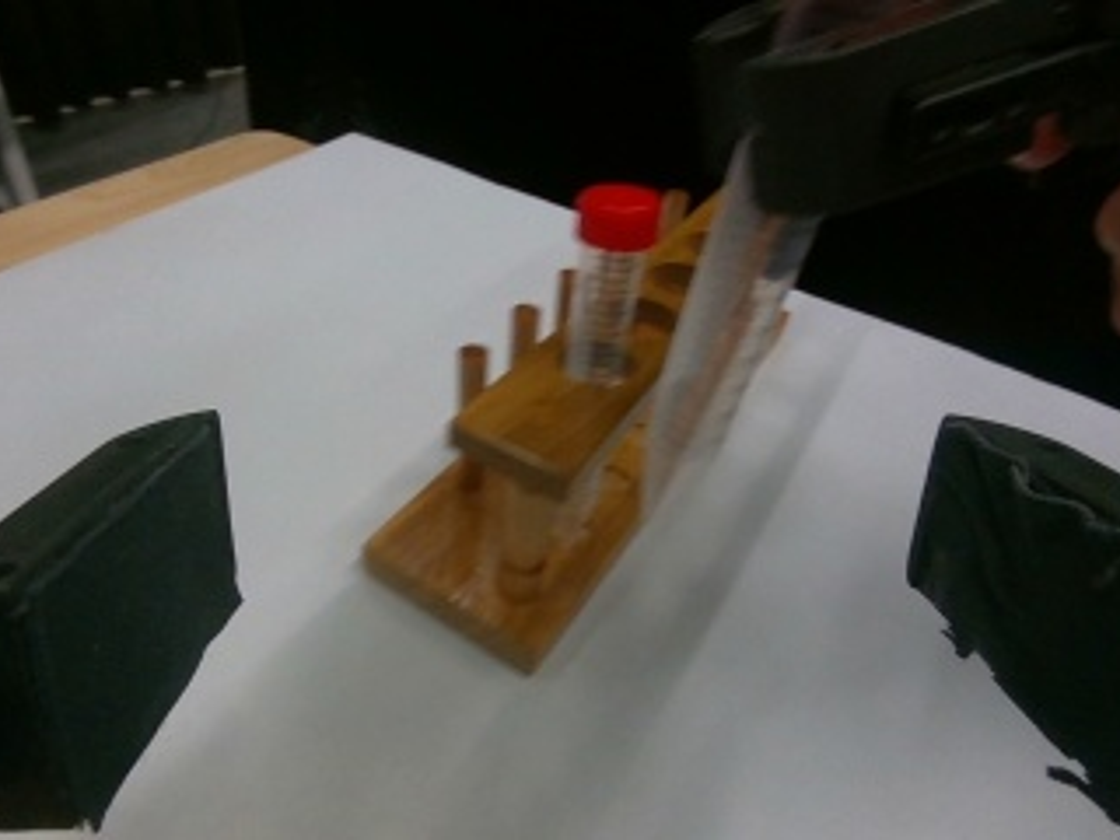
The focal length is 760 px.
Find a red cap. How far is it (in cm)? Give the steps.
Pixel: (617, 204)
Edges: (579, 217), (656, 217)
Apparent size = 656 - 579 = 77 px
Physical size ~ 1.9 cm
Distance from the camera = focal length * physical size / apparent size = 760 * 1.9 / 77 = 18.8 cm
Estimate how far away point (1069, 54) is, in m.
0.097
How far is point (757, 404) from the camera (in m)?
0.346
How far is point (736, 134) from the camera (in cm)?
11.7
